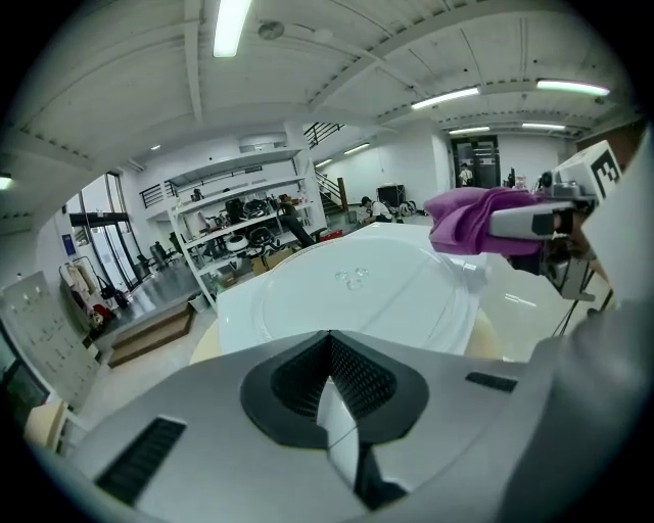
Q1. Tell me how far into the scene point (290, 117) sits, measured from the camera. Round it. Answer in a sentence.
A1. The depth of point (290, 117) is 2.1 metres.

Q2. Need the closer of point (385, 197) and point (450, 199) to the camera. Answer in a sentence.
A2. For point (385, 197) versus point (450, 199), closer to the camera is point (450, 199).

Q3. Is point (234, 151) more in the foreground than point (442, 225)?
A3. no

